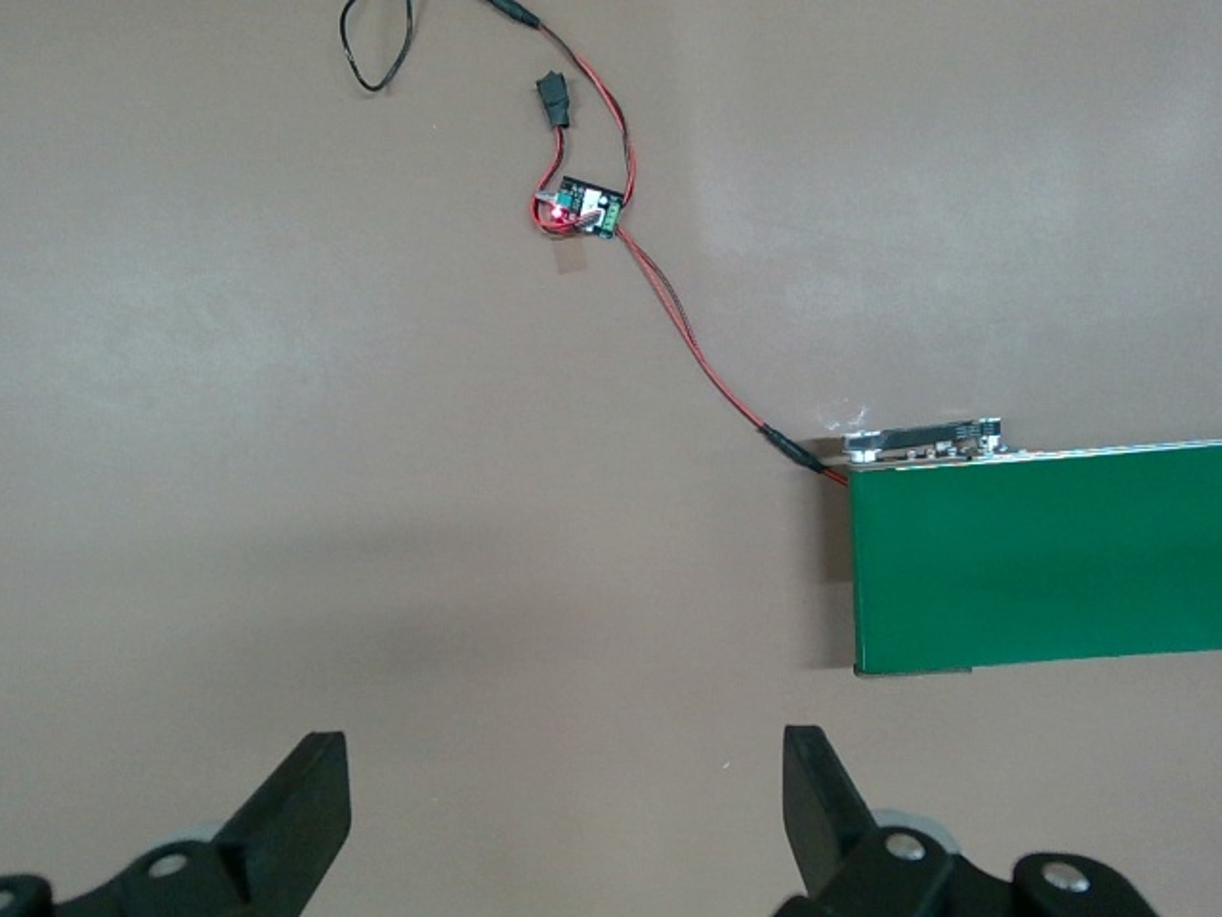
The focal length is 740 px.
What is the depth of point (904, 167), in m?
0.56
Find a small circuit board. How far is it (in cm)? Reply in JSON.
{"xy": [579, 199], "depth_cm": 55.8}
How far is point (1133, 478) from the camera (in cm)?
50.9
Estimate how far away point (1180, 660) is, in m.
0.60
